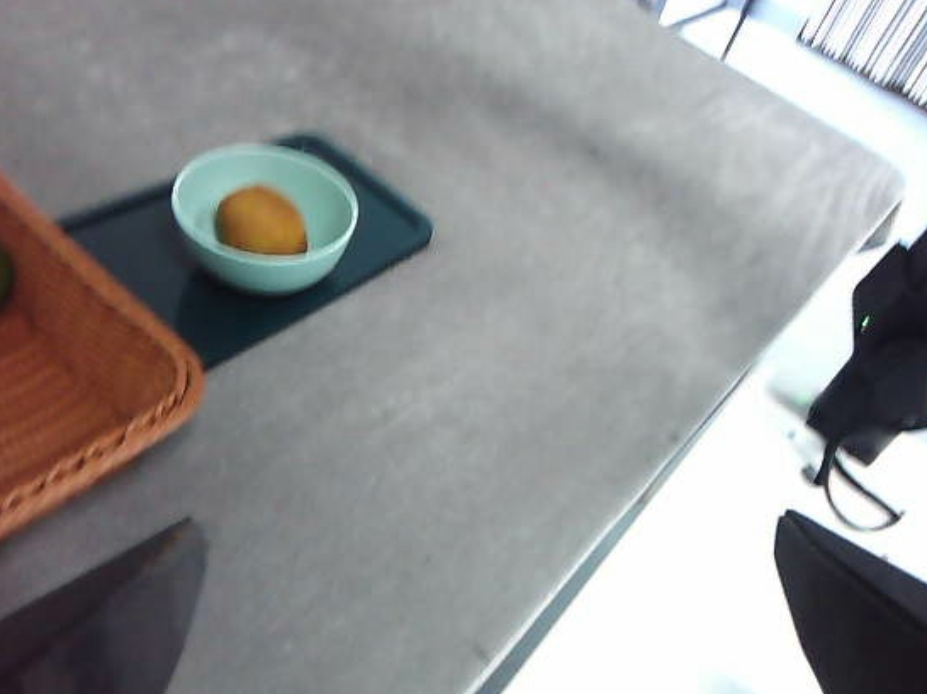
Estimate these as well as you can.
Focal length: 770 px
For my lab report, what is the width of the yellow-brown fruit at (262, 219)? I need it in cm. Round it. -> 6
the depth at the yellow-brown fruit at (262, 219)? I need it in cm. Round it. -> 53
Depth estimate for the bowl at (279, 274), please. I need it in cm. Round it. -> 52
